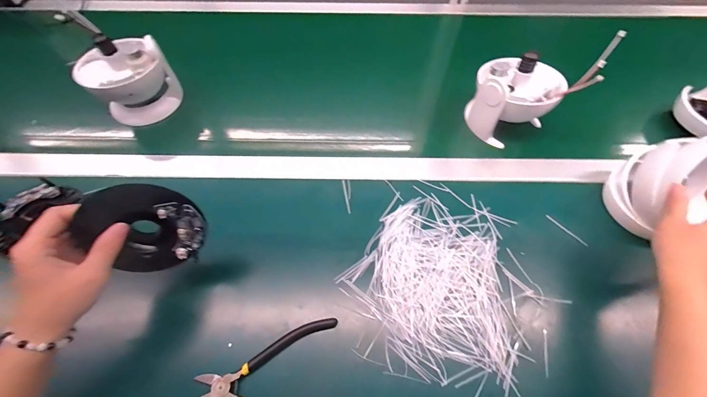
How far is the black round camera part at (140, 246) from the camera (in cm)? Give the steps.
Opposite edges: (72, 217), (205, 238)
Actual span ≈ 12.7 cm
Apparent span = sqrt((205 - 72)^2 + (238 - 217)^2) = 135 px
Focal length ≈ 300 px
Depth = focal length * actual span / apparent span = 300 * 12.7 / 135 = 28.2 cm
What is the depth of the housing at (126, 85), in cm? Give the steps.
Opposite edges: (111, 40), (158, 122)
Actual span ≈ 15.3 cm
Apparent span = sqrt((158 - 111)^2 + (122 - 40)^2) = 95 px
Depth = focal length * actual span / apparent span = 300 * 15.3 / 95 = 48.3 cm
